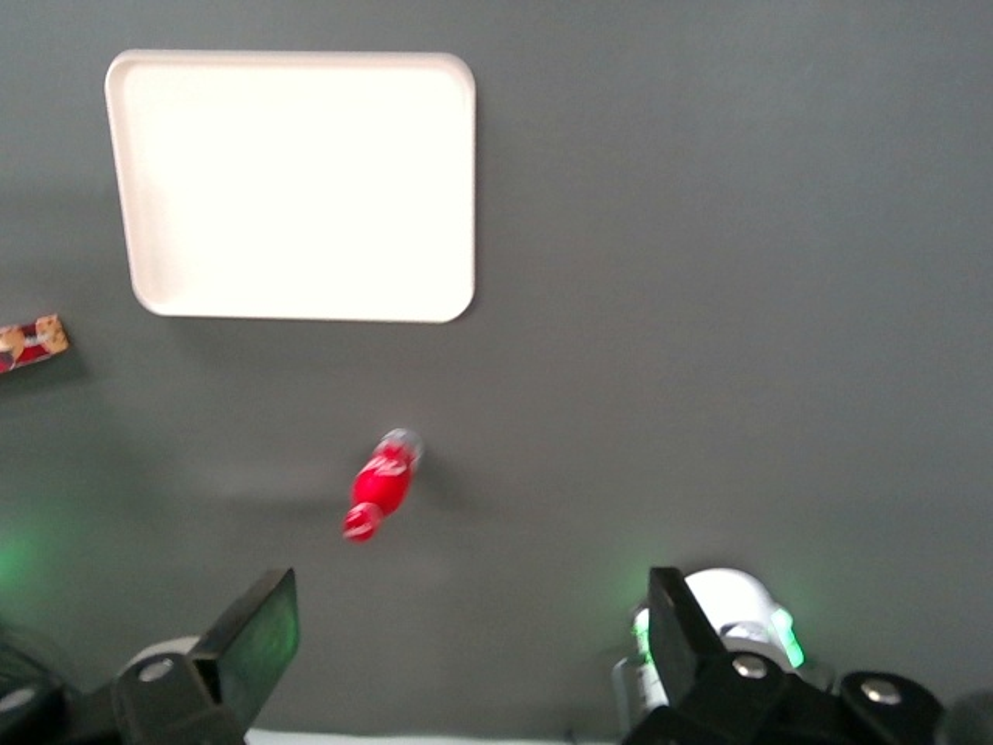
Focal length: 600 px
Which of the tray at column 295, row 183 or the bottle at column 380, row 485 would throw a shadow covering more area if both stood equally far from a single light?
the tray

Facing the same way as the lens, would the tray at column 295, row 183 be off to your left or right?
left

